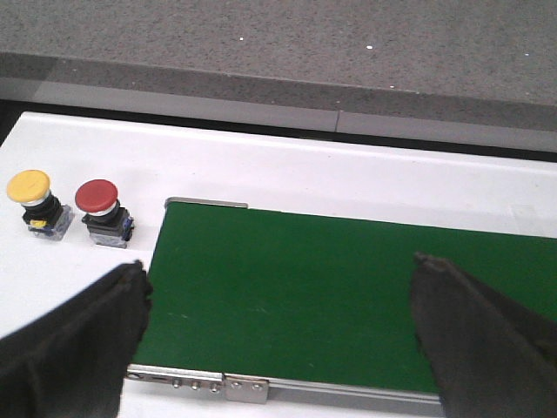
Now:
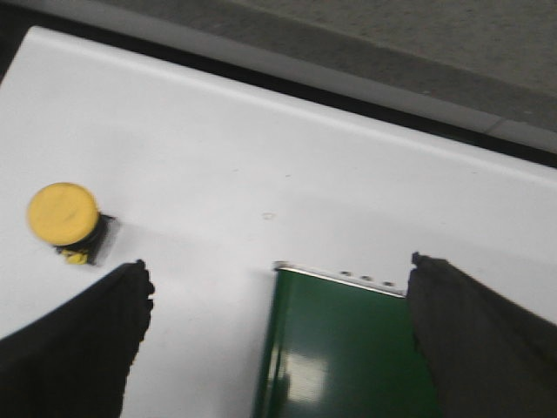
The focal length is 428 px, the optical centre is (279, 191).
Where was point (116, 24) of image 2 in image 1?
[75, 100]
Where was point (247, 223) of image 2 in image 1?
[164, 203]
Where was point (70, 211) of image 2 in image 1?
[33, 182]
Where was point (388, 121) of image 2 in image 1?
[269, 135]
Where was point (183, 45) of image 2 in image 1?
[119, 106]
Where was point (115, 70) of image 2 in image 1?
[75, 129]
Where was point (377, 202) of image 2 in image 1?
[259, 181]
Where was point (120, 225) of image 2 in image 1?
[74, 215]
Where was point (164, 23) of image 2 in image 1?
[102, 91]
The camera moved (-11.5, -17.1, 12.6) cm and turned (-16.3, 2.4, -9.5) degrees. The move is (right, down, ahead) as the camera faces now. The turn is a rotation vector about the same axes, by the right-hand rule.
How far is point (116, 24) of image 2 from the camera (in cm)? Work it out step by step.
In image 1: (75, 100)
Lens distortion: small
Without the rotation = (75, 100) rotated by (16.3, -2.4, 9.5) degrees = (57, -84)
Parallax in y = -84 - 24 = -108 px
Pixels from centre = -84 - 191 = -275 px
Depth = (focal length * move down - pixels from centre * move ahead) / parallax = (428 * (-17.1) - (-275) * 12.6) / (-108) = (-7318.8 - (-3465)) / (-108) = -3853.8 / (-108) = 35.7 cm
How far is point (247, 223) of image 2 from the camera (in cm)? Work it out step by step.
In image 1: (164, 203)
Lens distortion: small
Without the rotation = (164, 203) rotated by (16.3, -2.4, 9.5) degrees = (149, 57)
Parallax in y = 57 - 223 = -166 px
Pixels from centre = 57 - 191 = -134 px
Depth = (focal length * move down - pixels from centre * move ahead) / parallax = (428 * (-17.1) - (-134) * 12.6) / (-166) = (-7318.8 - (-1688.4)) / (-166) = -5630.4 / (-166) = 33.9 cm
